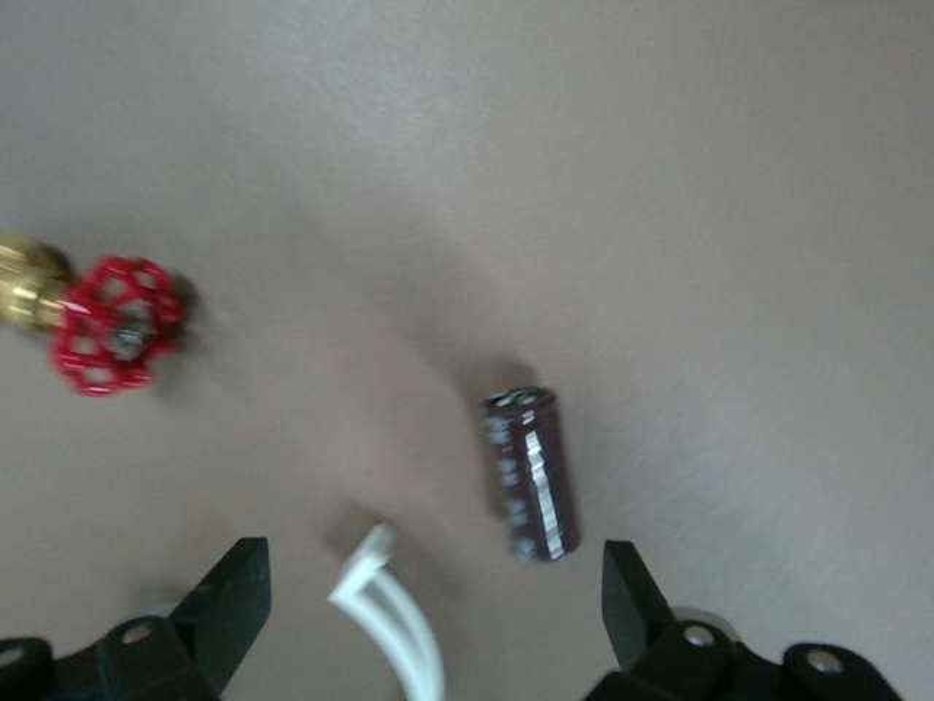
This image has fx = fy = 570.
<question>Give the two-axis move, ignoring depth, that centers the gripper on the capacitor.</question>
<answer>right: 3.1 cm; up: 1.6 cm</answer>
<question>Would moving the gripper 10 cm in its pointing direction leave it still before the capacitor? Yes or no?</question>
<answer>no</answer>
